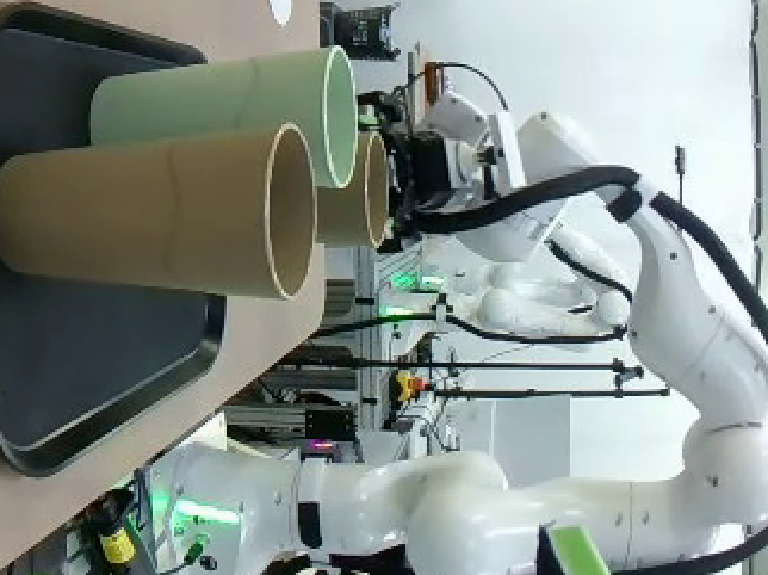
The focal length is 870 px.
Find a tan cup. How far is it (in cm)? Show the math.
Location: (213, 215)
Endpoints: (145, 143), (161, 287)
Span in the image = √((161 - 145)² + (287 - 143)²) = 145 px
True span ≈ 6.9 cm
Distance from the camera = focal length × true span / span in the image = 870 × 6.9 / 145 = 41.4 cm
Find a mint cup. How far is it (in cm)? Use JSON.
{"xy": [308, 91], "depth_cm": 47.5}
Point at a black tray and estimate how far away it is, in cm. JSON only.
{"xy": [75, 354], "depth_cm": 51.2}
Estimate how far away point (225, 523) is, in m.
0.928
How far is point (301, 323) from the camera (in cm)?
102.4
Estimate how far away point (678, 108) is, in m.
2.811
